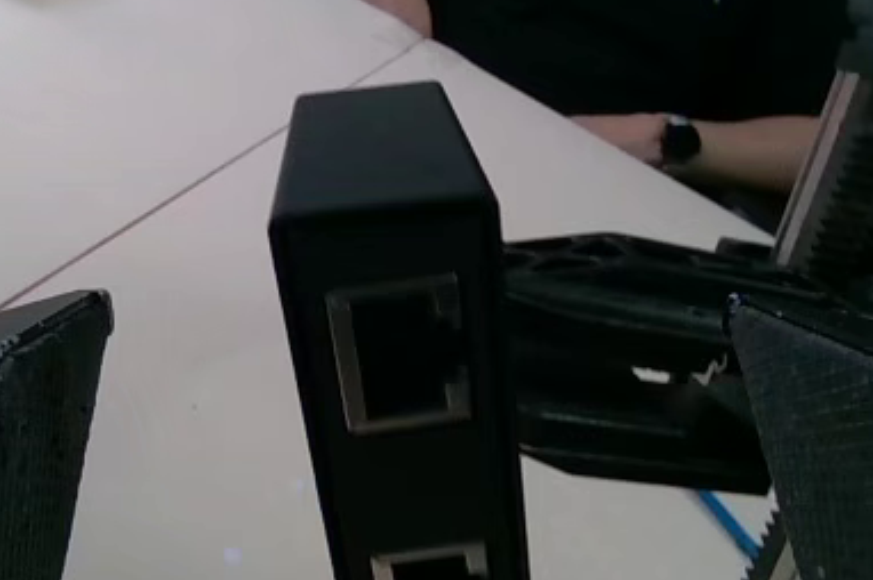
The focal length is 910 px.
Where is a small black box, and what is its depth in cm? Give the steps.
Location: (387, 220)
Edge pixels: (304, 409), (508, 382)
Size in pixels = √((508 − 304)² + (409 − 382)²) = 206 px
Actual size ≈ 2.1 cm
Depth = focal length × actual size / size in pixels = 910 × 2.1 / 206 = 9.3 cm
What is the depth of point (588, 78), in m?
0.89
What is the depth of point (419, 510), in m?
0.10
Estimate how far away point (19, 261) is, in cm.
29.9
